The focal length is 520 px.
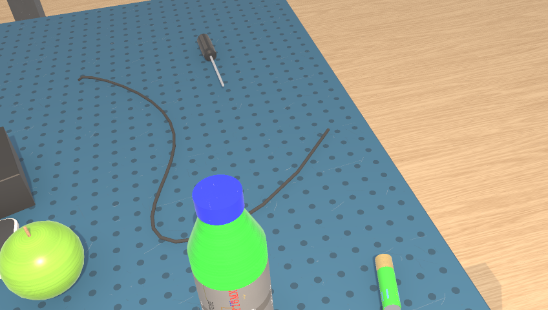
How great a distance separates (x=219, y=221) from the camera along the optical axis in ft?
0.995

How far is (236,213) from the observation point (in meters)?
0.306

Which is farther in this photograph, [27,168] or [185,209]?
[27,168]

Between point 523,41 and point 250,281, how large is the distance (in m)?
2.489

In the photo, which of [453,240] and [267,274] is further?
[453,240]

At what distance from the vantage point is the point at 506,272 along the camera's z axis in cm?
146.3

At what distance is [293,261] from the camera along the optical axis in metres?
0.458

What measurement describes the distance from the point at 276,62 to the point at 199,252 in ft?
1.465

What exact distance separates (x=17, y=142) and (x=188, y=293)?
32.0cm

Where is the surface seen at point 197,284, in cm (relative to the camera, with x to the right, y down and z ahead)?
(-5.1, 8.6, 34.2)

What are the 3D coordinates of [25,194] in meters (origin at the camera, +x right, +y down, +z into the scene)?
(-0.249, 0.040, 0.519)

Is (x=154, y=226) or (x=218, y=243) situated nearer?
(x=218, y=243)

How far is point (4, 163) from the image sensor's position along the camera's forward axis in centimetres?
51.7

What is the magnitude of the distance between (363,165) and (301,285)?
6.46 inches

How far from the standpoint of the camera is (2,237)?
1.604 ft

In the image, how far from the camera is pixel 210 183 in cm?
31.4

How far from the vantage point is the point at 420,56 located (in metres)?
2.385
